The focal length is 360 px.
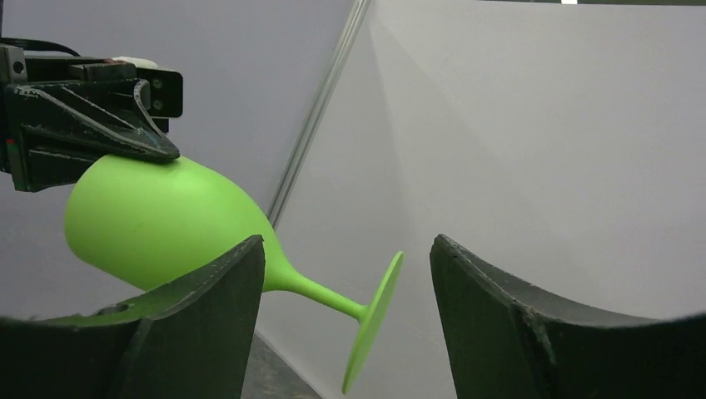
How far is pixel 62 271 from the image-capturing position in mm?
661

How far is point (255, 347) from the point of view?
0.853 metres

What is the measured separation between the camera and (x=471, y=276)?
0.328ft

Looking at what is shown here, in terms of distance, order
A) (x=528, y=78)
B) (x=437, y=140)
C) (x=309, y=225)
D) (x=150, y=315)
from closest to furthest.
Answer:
(x=150, y=315) < (x=528, y=78) < (x=437, y=140) < (x=309, y=225)

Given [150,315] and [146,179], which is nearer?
[150,315]

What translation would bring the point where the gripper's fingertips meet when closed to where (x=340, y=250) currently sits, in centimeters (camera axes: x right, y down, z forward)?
(-2.5, 10.2, 70.7)

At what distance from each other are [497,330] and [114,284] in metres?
0.851

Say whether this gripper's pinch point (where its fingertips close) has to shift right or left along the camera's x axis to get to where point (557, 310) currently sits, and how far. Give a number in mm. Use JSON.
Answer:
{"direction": "right", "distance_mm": 43}

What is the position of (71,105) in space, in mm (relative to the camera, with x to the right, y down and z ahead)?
(-157, -53, 200)

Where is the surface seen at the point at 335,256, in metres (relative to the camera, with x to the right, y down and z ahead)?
(-0.038, 0.134, 0.862)

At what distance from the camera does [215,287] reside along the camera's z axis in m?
0.093

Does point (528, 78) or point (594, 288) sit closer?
point (594, 288)

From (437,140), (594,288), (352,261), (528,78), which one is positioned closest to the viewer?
(594,288)

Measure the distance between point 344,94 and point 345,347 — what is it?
617 mm

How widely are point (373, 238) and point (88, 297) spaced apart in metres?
0.592

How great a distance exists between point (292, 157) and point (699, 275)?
82.3 cm

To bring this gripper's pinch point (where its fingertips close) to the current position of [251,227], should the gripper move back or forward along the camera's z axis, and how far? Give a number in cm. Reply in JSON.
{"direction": "forward", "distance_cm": 4.2}

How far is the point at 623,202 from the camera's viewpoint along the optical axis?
568 mm

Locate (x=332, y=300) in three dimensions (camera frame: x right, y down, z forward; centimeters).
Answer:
(-1.0, 5.4, 19.5)

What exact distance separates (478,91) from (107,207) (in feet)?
2.315

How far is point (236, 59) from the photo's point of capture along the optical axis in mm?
759

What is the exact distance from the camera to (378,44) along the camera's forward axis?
0.893 meters

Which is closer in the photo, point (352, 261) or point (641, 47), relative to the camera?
point (641, 47)

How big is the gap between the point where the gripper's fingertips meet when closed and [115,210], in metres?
0.119

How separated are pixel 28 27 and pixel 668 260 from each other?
99.5 cm

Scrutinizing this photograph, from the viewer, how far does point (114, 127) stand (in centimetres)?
20.3

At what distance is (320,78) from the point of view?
3.094 ft
